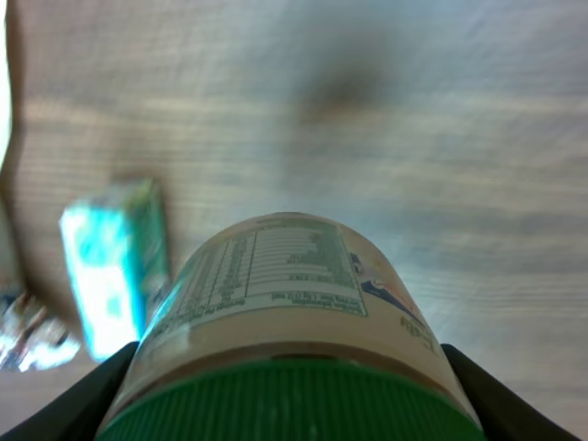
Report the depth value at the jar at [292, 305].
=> approx. 7.3 cm
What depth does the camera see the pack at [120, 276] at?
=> approx. 18.1 cm
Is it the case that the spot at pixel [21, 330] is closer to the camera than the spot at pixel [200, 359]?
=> no
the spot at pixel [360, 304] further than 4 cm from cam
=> yes
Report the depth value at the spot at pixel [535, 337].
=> approx. 21.9 cm
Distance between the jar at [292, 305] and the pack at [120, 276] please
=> approx. 13.4 cm
